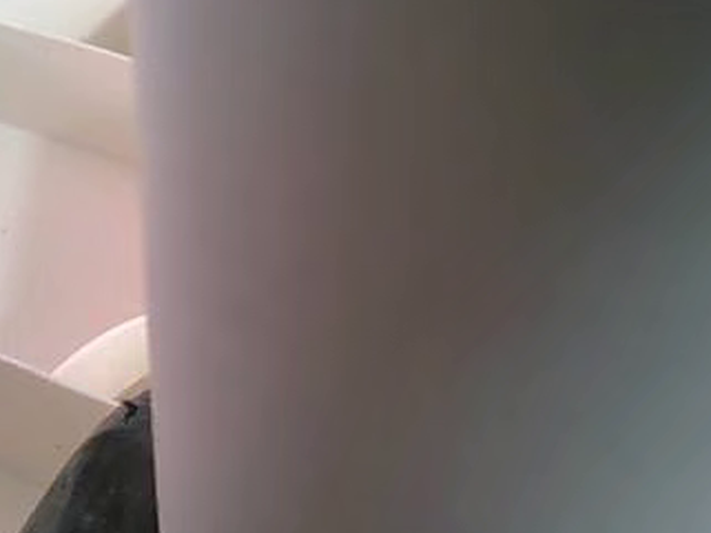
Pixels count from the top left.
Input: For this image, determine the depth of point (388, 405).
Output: 5.6 cm
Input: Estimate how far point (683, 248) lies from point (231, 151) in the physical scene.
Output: 2.6 cm
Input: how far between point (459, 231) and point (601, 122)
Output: 0.9 cm
